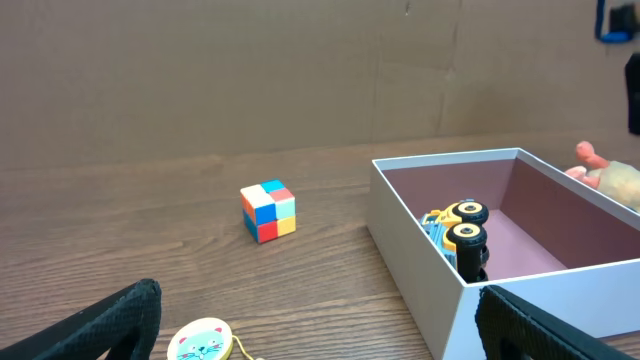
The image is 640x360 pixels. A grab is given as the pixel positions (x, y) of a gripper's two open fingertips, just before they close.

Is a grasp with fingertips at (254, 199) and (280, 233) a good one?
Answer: Yes

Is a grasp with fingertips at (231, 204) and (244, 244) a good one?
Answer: No

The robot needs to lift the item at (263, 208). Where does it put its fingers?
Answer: [[237, 213], [302, 215]]

